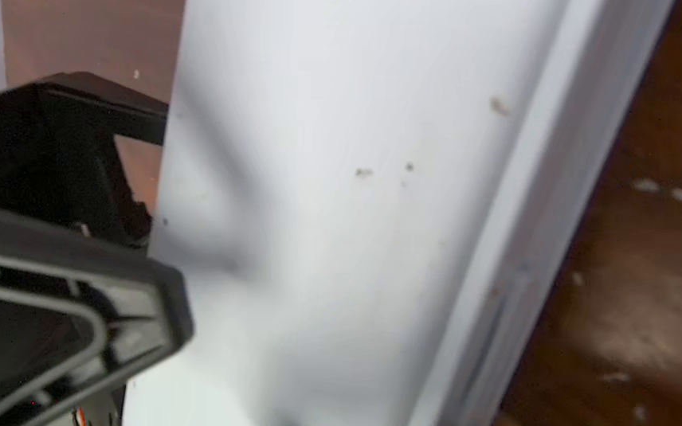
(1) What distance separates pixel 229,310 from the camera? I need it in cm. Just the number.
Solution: 12.1
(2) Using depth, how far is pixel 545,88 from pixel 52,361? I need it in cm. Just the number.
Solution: 9.7
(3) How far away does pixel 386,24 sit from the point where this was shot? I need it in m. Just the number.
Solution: 0.076
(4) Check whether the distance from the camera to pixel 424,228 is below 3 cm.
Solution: nope
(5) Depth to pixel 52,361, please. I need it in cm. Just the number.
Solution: 10.1
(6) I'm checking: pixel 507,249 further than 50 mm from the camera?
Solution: yep
